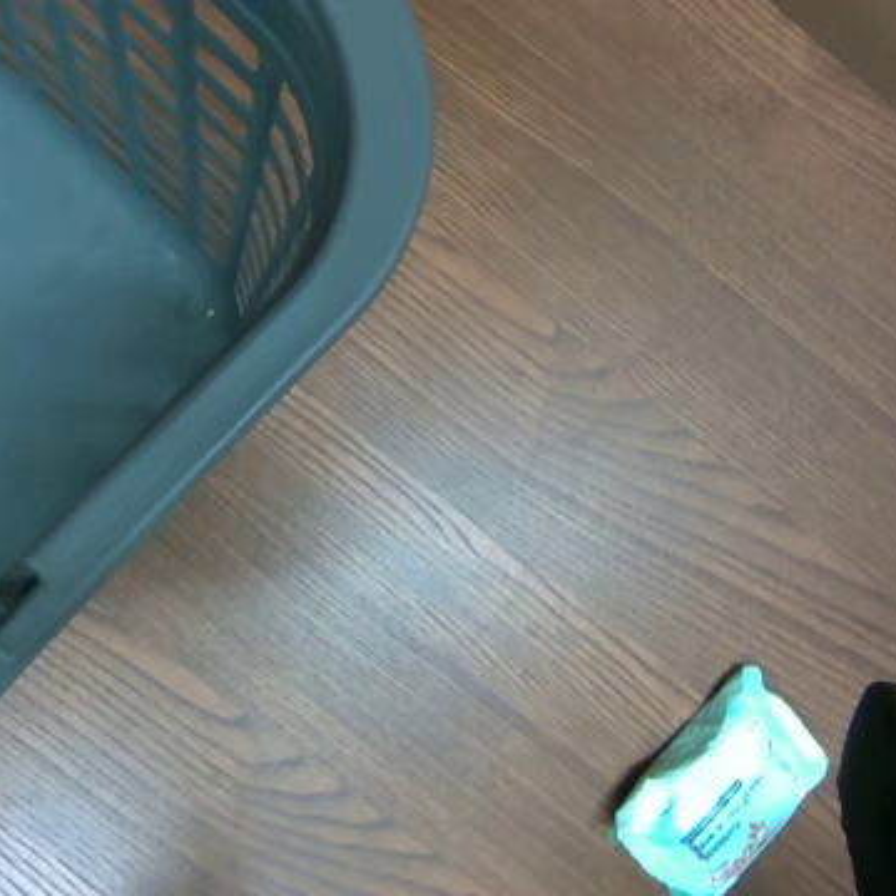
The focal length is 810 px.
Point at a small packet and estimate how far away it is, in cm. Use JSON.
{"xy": [720, 792], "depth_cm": 44.8}
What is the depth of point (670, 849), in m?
0.445
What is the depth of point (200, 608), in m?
0.448
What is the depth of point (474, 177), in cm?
47.8
